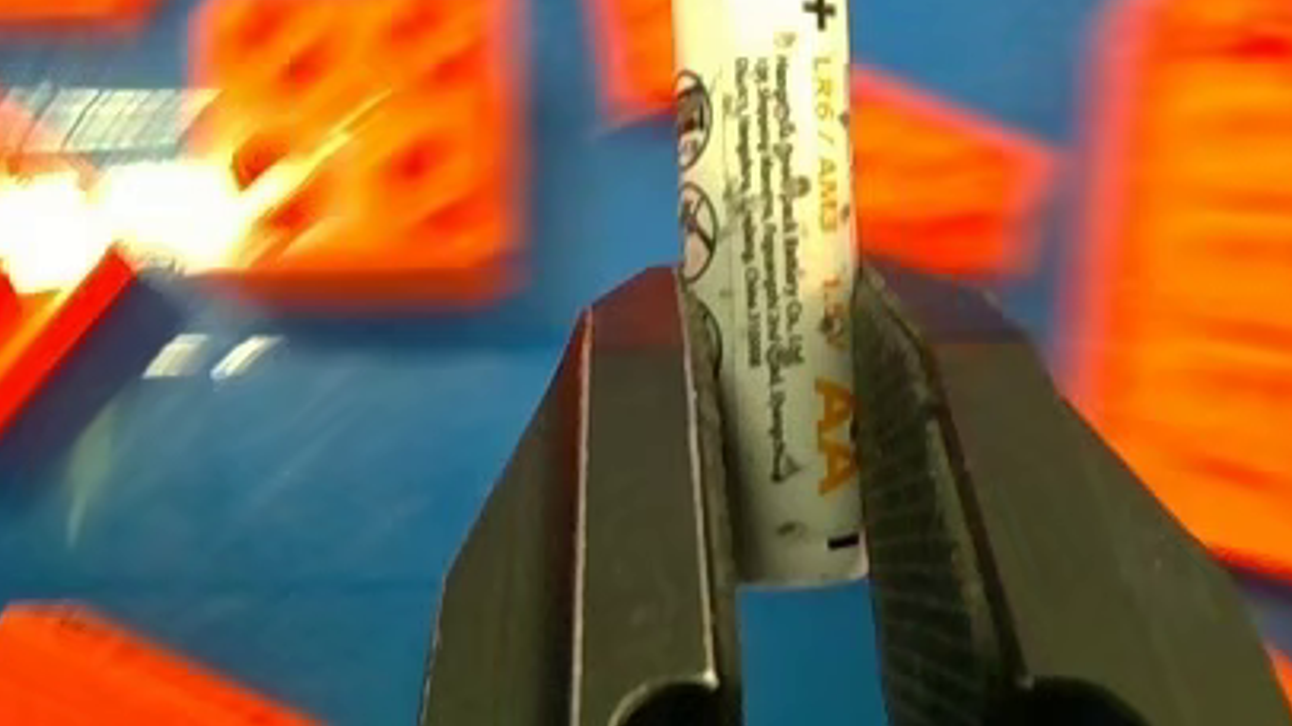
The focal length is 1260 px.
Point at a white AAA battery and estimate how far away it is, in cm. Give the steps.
Position in the image: (768, 249)
Edge pixels: (682, 270), (857, 263)
Span in pixels = sqrt((857 - 682)^2 + (270 - 263)^2) = 175 px
True span: about 1.3 cm
Depth = focal length * true span / span in pixels = 1260 * 1.3 / 175 = 9.4 cm
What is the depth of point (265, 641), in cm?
12.9
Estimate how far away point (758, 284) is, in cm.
9.3
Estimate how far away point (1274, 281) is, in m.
0.139
